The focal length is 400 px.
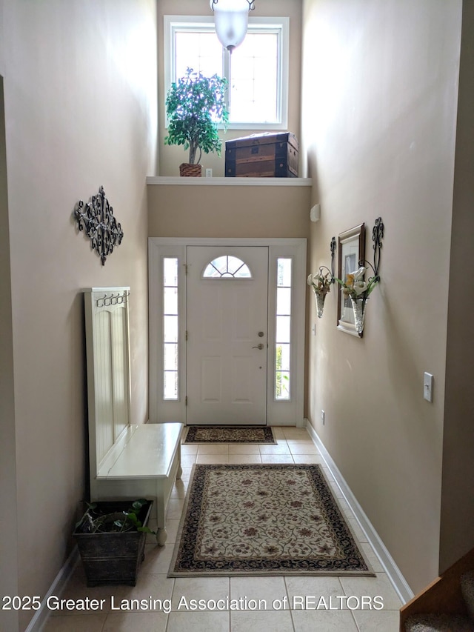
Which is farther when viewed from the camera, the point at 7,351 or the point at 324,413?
the point at 324,413

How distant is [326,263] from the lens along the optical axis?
134 inches

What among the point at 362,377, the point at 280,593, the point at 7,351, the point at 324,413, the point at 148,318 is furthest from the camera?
the point at 148,318

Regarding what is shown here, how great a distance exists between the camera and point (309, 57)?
4.05m

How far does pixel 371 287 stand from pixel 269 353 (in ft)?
7.08

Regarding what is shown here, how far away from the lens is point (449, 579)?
5.20 ft

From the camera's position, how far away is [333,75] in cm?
317

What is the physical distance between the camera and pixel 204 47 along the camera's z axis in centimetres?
465

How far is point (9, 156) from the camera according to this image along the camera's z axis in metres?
1.48

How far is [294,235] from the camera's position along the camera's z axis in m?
4.14

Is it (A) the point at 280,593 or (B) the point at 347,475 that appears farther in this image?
(B) the point at 347,475

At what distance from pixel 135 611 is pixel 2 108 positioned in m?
2.21

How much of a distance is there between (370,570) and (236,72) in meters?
5.01

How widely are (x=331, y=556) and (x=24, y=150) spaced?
8.32ft

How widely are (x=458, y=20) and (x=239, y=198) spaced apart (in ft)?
9.01

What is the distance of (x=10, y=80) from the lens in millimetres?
1480

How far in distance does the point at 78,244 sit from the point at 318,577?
2190 millimetres

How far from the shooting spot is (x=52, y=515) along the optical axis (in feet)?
6.15

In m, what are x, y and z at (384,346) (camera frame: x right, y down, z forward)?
(0.80, 0.17, 2.16)

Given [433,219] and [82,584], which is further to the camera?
[82,584]

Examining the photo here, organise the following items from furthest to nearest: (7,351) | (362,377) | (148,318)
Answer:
1. (148,318)
2. (362,377)
3. (7,351)

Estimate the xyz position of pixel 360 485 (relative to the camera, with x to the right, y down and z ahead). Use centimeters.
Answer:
(79, 109, 256)

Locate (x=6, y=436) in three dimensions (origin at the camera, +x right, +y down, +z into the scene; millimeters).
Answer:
(-884, 462, 1520)
